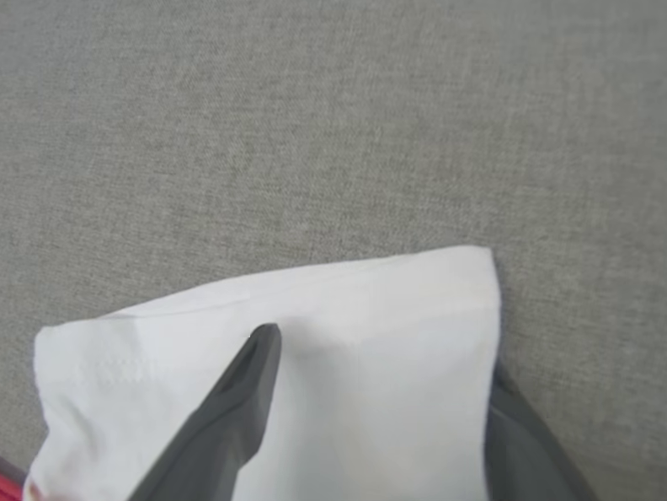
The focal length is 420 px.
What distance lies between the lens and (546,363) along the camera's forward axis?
0.086 metres

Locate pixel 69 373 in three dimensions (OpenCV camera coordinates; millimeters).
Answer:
(-78, 36, 126)

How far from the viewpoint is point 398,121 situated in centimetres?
11.0

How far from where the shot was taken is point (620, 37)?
0.092 m

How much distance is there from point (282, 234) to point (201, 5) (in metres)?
0.094

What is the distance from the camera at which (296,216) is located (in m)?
0.117

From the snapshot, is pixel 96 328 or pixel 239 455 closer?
pixel 239 455

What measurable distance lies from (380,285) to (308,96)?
61 mm

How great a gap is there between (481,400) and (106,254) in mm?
127

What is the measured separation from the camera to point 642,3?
9.2 centimetres

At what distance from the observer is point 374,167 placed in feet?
0.362

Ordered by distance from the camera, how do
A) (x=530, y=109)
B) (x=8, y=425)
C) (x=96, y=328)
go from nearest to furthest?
(x=530, y=109)
(x=96, y=328)
(x=8, y=425)

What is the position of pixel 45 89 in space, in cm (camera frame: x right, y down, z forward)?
(-11.9, -6.6, 17.7)

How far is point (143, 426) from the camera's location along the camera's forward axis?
0.379ft

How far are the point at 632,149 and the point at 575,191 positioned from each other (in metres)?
0.015

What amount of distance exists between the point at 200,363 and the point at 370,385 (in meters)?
0.048

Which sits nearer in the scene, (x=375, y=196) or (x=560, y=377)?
(x=560, y=377)

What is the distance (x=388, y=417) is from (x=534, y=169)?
0.066 metres

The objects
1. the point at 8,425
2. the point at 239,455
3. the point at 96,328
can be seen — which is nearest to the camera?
the point at 239,455

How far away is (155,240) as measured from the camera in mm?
136

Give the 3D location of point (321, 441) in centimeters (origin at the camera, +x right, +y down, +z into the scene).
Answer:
(-0.3, 4.5, 9.8)

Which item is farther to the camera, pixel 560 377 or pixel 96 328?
pixel 96 328

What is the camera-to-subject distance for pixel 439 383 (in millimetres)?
88
